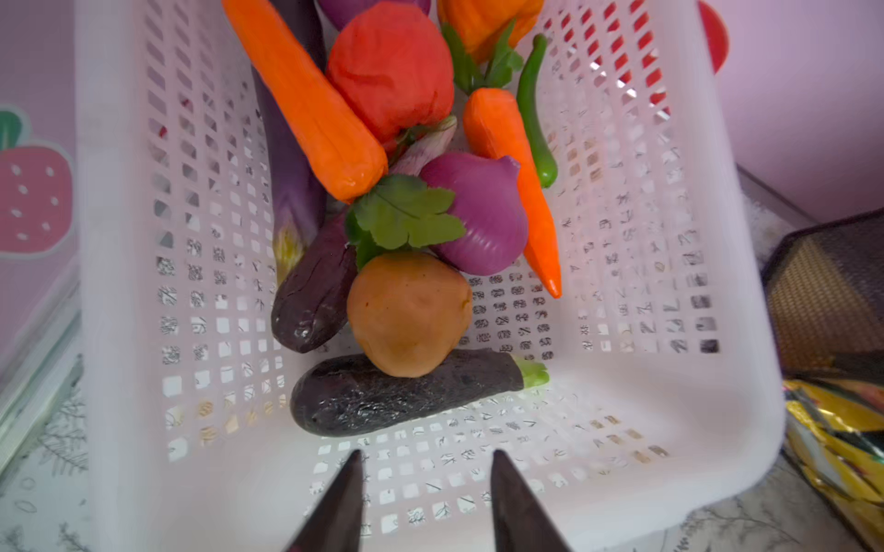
Q1. Give the coordinates of the dark eggplant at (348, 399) relative to where the fingertips meet when the gripper is closed, in centimetres, camera axes x forward, y left, z up.
A1. [6.8, 4.2, -0.3]

Q2. xyz of the long carrot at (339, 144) relative to the camera, in centimetres, axes x forward, y left, z up.
A2. [15.3, 4.5, 6.7]

Q3. camera frame (x forward, y left, z up): where is the purple onion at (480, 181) relative to the fingertip point, in centimetres?
A3. [6.7, -2.8, 10.4]

